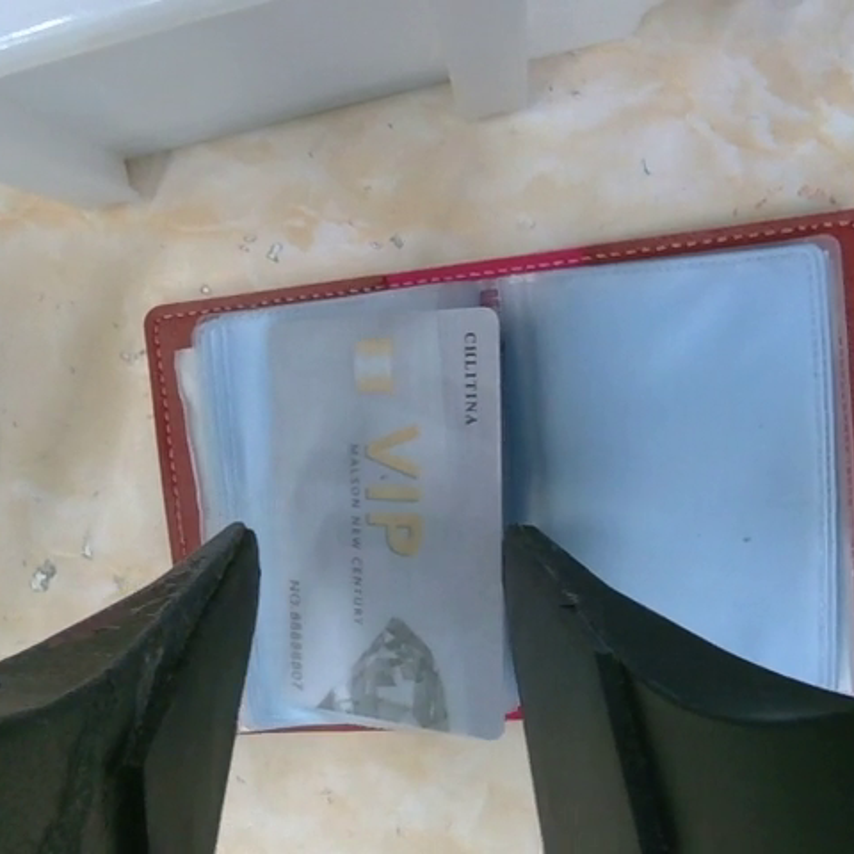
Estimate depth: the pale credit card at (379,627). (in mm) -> approximately 164 millimeters
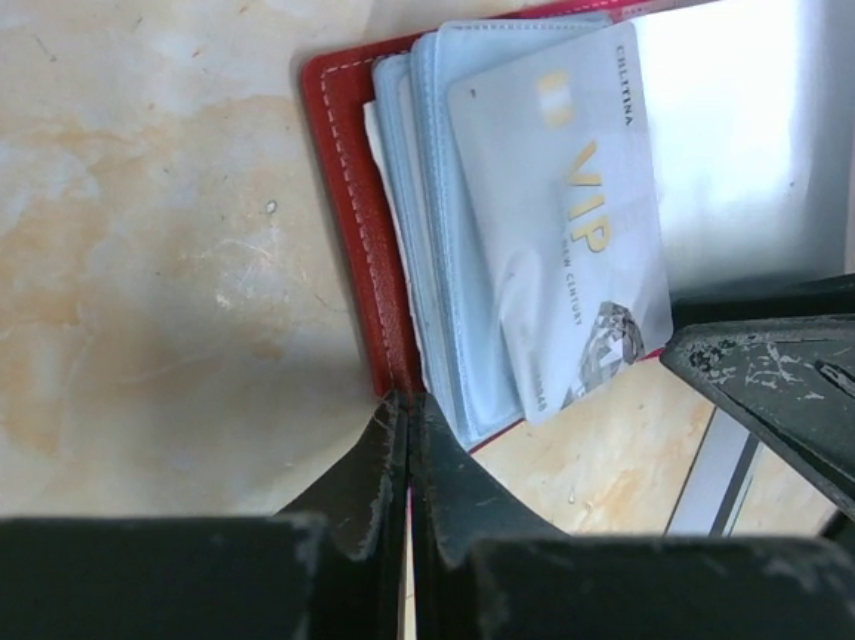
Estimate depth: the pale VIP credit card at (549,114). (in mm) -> approximately 143 millimeters
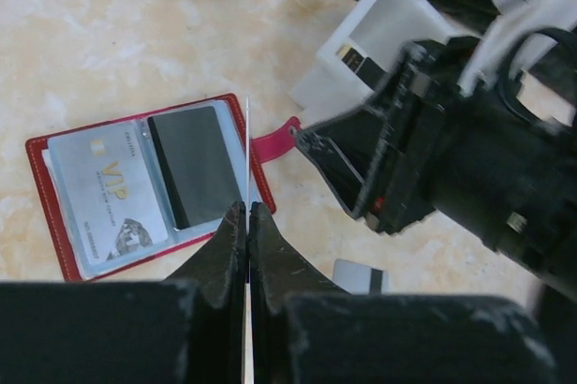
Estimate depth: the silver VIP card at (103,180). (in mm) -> approximately 274 millimeters
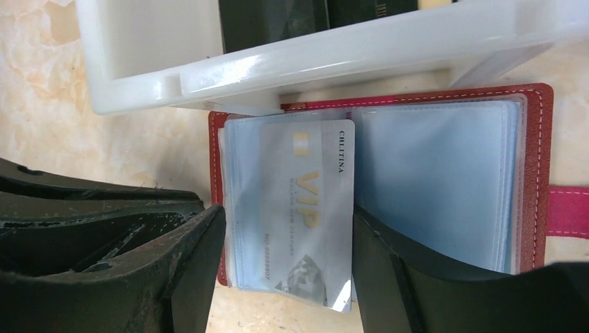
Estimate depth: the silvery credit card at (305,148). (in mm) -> approximately 139 millimeters
